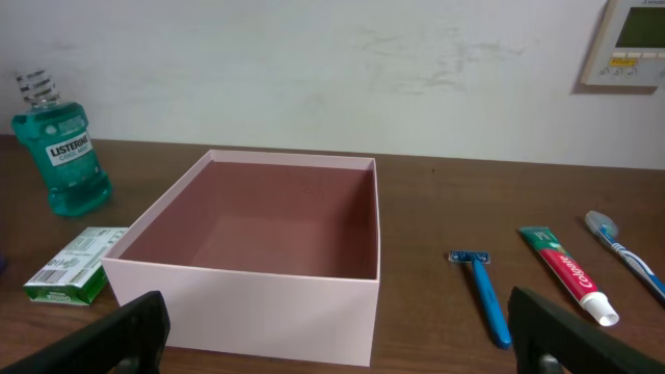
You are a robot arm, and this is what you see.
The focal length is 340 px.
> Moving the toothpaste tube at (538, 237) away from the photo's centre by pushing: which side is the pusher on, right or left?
left
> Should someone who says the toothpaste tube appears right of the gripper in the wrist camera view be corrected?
no
